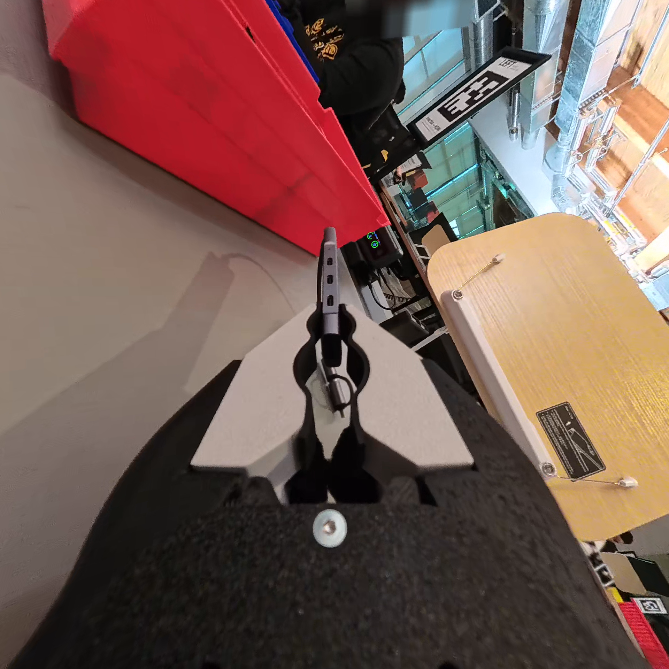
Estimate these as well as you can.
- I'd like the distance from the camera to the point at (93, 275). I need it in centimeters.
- About 13.1 cm
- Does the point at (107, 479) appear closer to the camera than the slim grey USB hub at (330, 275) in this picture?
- Yes
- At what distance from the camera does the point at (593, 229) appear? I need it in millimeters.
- About 366 mm
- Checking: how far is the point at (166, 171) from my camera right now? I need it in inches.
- About 8.0 in
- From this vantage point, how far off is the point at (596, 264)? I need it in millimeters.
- About 350 mm
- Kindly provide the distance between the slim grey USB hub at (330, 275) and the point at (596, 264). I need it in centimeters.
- About 39.0 cm
